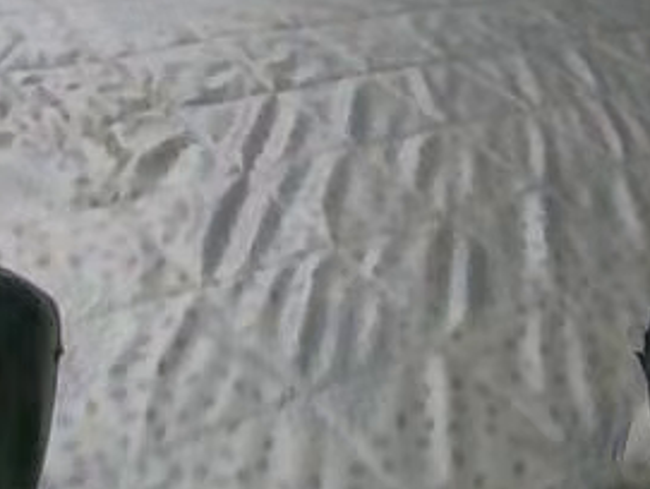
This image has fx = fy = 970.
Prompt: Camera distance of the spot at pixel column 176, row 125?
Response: 69.9cm

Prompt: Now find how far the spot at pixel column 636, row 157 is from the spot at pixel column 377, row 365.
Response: 35.9cm

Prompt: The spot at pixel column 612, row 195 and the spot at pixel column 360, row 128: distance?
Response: 19.1cm

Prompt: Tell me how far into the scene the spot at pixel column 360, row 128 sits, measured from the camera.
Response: 74.0cm

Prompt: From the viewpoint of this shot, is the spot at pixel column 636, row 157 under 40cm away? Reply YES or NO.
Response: NO

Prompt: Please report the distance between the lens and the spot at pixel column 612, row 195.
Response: 72.4cm

